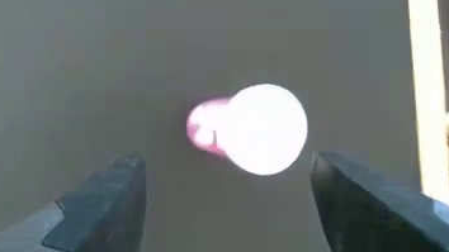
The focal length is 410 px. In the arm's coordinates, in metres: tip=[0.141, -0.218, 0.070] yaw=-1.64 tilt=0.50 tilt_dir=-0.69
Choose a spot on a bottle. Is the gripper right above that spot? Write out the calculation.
Bottle: at (249, 131)
Going straight down, the gripper lands at: (166, 151)
Gap right in the image ~ 0.010 m
Gap up in the image ~ 0.010 m
Image right, in the arm's axes = (cos(yaw), sin(yaw)) = (cos(-1.64), sin(-1.64)) = (-0.069, -0.998)
Image up, in the arm's axes = (-sin(yaw), cos(yaw)) = (0.998, -0.069)
Move = gap right * image right + gap up * image up = 0.010 * (-0.069, -0.998) + 0.010 * (0.998, -0.069) = (0.009, -0.011) m
Goal = tip + move = (0.141, -0.218) + (0.009, -0.011) = (0.150, -0.229) m
Length of the move = sqrt(0.009**2 + (-0.011)**2) = 0.014 m
Lined up (within 0.02 m)? 0.014 < 0.02, so yes
